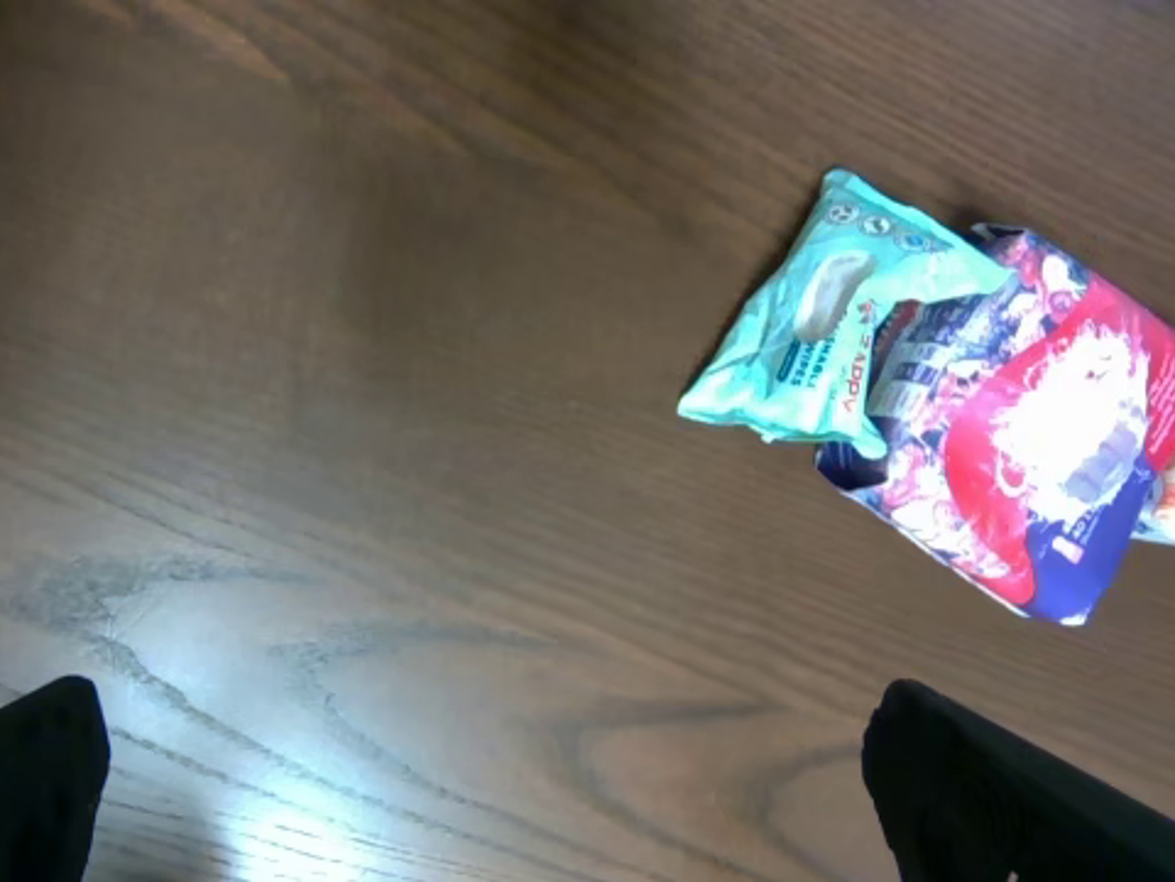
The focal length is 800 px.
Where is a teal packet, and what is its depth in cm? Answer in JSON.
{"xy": [782, 383], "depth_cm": 31.5}
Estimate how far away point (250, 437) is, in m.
0.313
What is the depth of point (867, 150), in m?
0.356
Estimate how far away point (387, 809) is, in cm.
32.8
